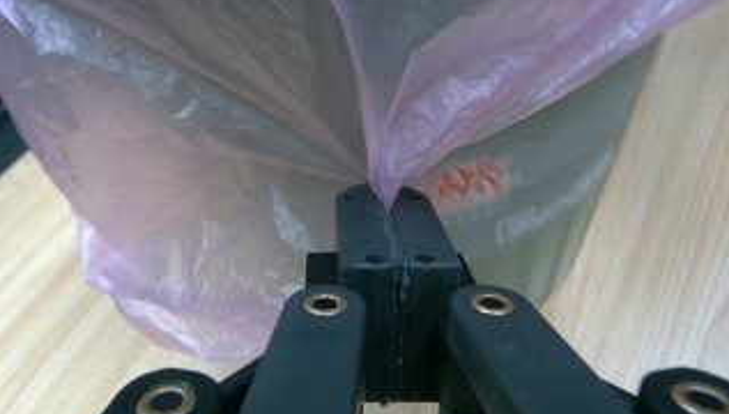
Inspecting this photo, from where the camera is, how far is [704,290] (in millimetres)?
211

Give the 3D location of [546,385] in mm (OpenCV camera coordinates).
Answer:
(21, 21, 59)

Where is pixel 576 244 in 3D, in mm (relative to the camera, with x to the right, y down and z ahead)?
(94, 17, 228)

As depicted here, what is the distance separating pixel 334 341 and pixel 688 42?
336mm

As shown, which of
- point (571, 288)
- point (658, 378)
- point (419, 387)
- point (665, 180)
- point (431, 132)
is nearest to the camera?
point (658, 378)

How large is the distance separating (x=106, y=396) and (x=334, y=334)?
0.721 feet

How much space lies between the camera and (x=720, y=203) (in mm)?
236

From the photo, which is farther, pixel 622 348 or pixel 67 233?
pixel 67 233

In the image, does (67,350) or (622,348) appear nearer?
(622,348)

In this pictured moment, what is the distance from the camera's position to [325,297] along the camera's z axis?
0.077 metres

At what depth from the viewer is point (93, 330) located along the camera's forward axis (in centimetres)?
26.2

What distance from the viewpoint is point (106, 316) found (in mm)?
266

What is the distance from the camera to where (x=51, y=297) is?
28.4 centimetres

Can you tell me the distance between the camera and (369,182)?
0.123 meters

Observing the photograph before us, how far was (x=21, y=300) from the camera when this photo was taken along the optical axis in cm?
28.8

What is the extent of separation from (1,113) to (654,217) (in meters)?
2.204

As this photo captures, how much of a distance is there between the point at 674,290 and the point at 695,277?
0.011 meters
